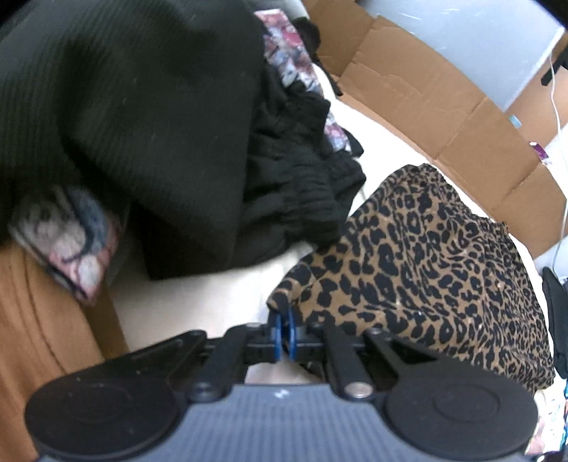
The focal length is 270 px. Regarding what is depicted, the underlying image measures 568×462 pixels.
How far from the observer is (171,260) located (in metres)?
0.141

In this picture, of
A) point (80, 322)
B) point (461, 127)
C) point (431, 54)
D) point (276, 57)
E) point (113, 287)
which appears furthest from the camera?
point (461, 127)

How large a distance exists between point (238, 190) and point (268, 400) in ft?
0.323

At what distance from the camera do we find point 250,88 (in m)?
0.124

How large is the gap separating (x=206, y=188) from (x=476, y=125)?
599mm

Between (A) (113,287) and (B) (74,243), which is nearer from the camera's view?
(B) (74,243)

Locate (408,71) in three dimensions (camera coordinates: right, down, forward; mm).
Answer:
(267, -376, 409)

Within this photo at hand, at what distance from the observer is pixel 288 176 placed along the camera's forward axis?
182 mm

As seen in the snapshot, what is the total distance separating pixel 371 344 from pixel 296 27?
0.350m

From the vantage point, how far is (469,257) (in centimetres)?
26.5

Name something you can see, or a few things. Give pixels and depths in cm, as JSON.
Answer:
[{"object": "leopard-print garment", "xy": [425, 270], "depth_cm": 25.9}, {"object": "cream sheet", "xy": [198, 295], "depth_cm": 16.1}]

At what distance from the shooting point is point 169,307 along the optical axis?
5.90 inches

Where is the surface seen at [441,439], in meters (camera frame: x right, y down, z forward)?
(0.032, 0.037, 0.034)

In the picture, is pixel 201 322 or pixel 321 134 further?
pixel 321 134

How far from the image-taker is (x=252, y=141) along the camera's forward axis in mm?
192

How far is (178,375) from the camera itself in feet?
0.212

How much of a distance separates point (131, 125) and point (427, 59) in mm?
580

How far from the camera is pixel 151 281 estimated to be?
15.0cm
